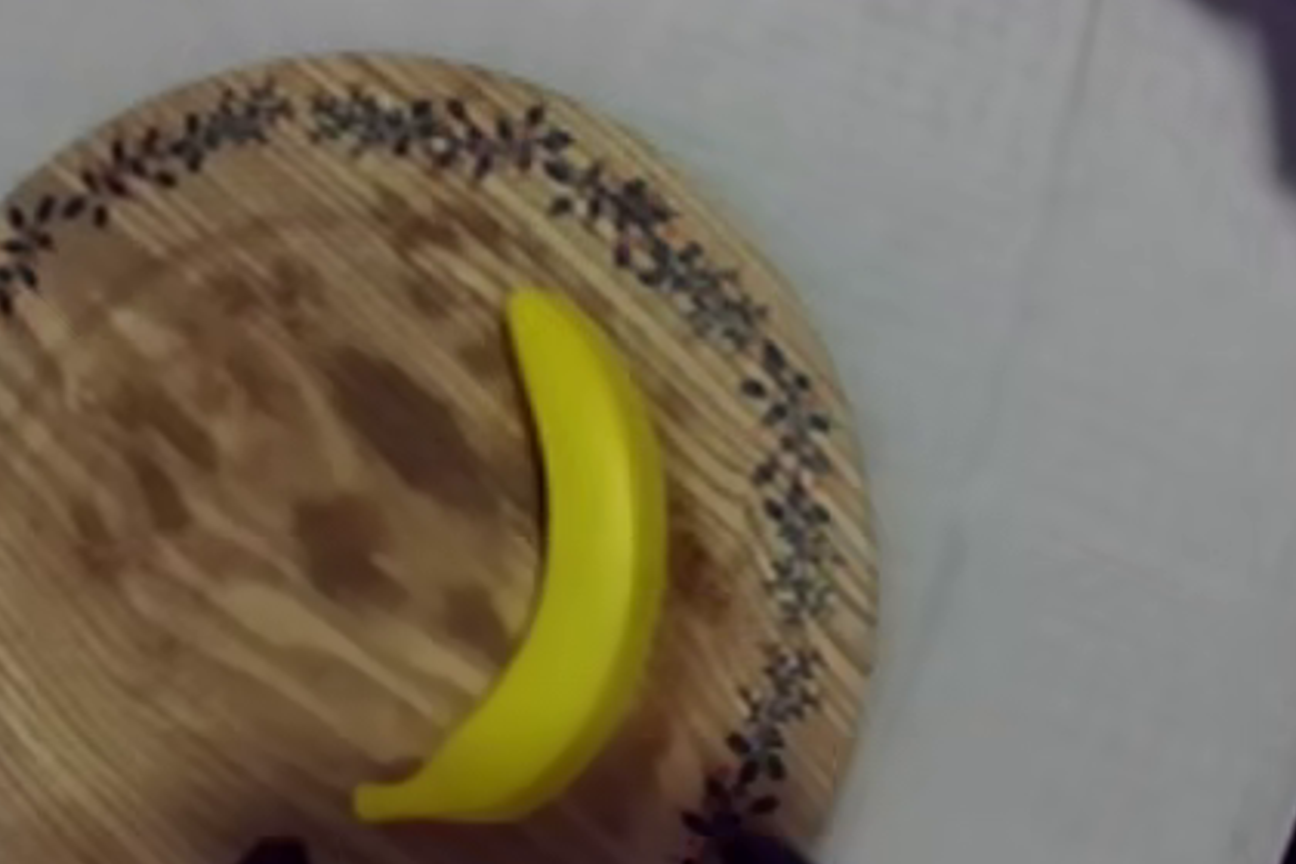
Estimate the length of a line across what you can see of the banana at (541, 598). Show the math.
Physical span: about 14.2 cm
Edges: (472, 822), (616, 356)
Span in the image = sqrt((616 - 472)^2 + (822 - 356)^2) = 488 px
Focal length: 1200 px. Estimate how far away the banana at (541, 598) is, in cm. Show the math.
Depth = focal length * physical span / span in the image = 1200 * 14.2 / 488 = 34.9 cm
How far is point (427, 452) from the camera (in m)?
0.366
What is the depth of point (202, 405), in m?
0.377
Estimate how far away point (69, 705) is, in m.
0.377
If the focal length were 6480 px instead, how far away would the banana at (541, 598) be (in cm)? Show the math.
Depth = focal length * physical span / span in the image = 6480 * 14.2 / 488 = 188.6 cm
